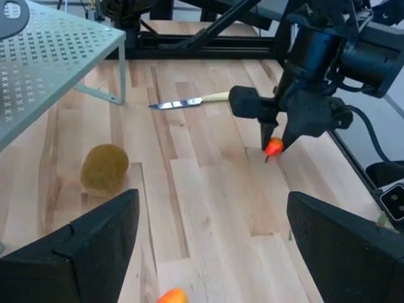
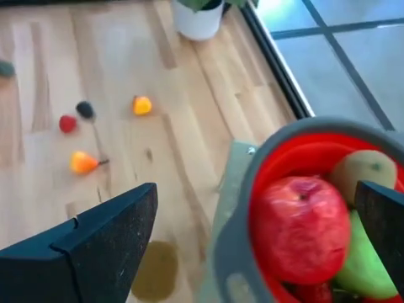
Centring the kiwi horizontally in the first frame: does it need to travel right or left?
right
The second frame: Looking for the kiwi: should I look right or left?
right
